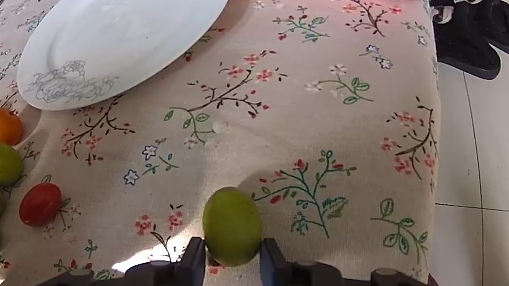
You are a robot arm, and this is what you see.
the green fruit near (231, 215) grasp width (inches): 0.9
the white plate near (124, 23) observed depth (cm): 28.4
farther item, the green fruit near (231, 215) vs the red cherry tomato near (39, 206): red cherry tomato
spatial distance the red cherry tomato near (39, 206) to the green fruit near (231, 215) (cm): 12.2
